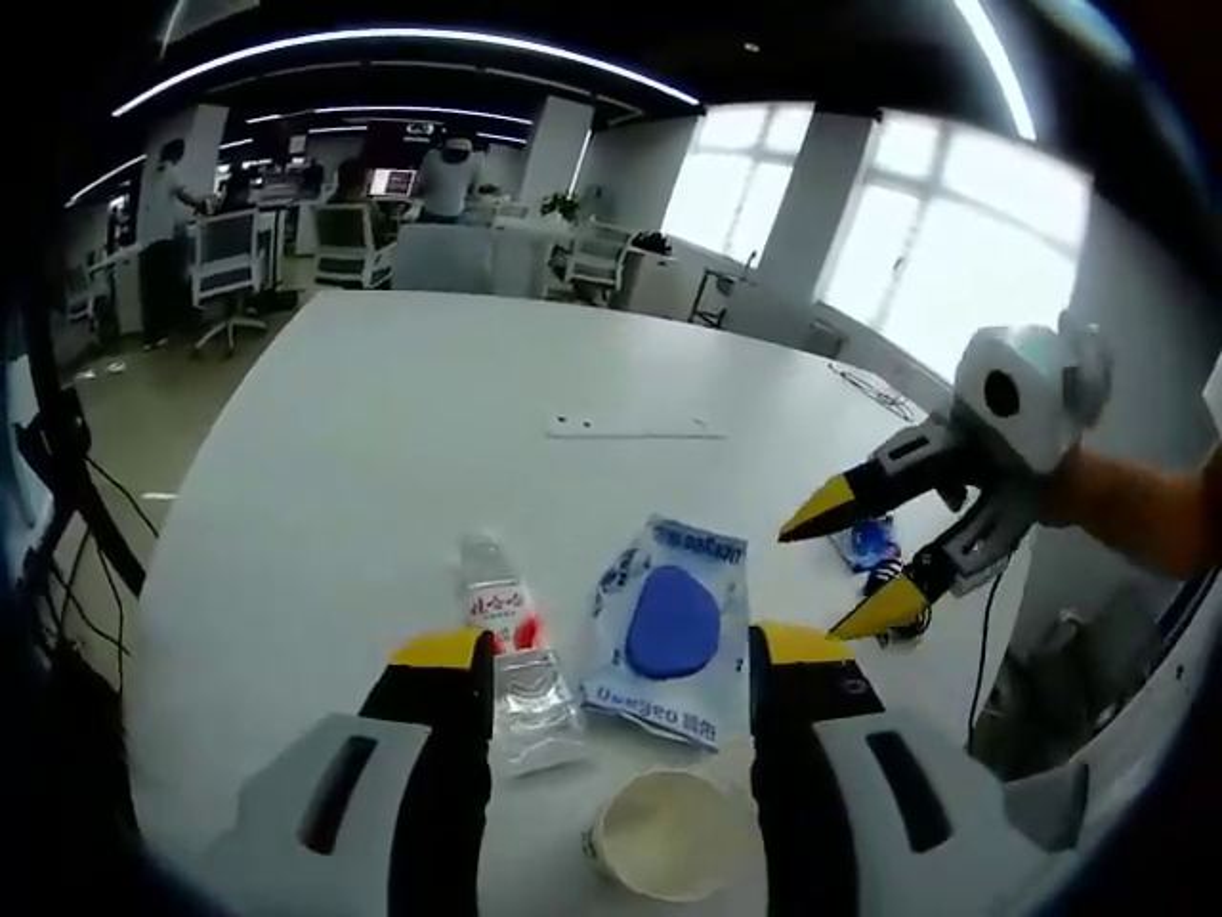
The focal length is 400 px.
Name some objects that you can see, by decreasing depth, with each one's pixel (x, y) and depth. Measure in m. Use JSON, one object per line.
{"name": "office chair", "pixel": [505, 209], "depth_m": 3.492}
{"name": "office chair", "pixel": [590, 272], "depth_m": 3.061}
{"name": "green potted plant", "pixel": [566, 205], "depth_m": 2.970}
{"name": "office chair", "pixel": [480, 213], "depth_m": 2.369}
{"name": "computer monitor", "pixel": [386, 184], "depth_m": 2.166}
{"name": "black cable", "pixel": [892, 402], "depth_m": 1.340}
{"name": "blue plastic package", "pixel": [867, 543], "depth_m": 0.462}
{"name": "blue and white packet", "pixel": [707, 707], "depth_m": 0.249}
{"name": "clear plastic bottle", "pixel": [499, 602], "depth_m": 0.223}

